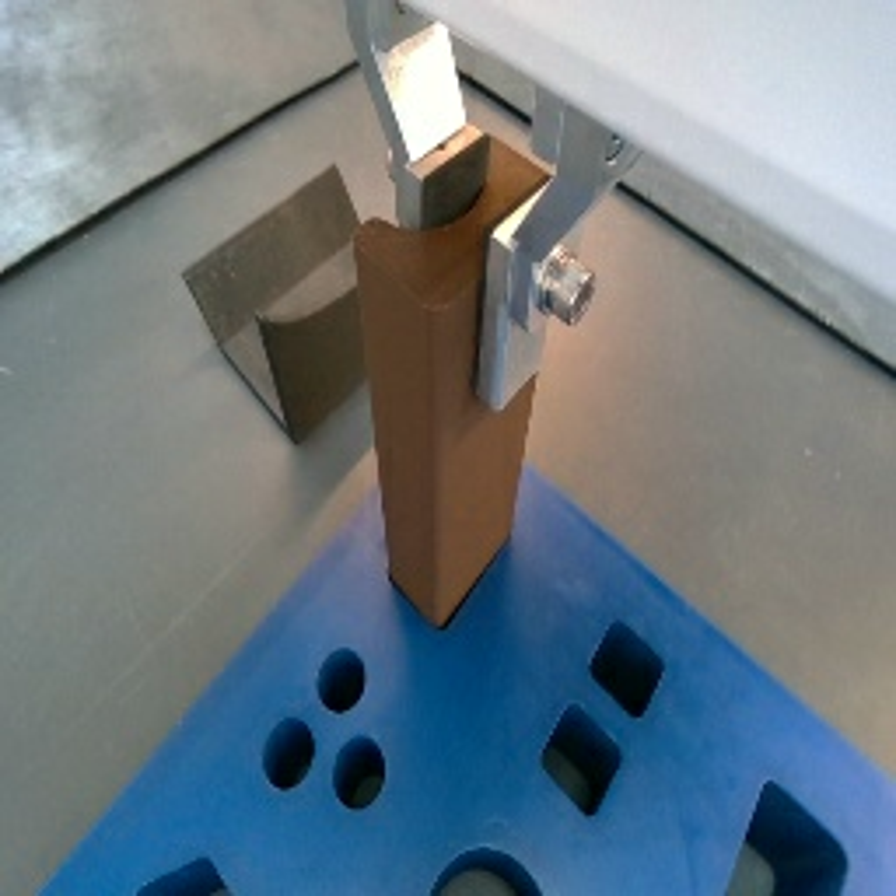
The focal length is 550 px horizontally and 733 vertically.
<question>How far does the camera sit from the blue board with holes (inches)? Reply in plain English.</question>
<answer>Roughly 8.4 inches from the viewpoint.</answer>
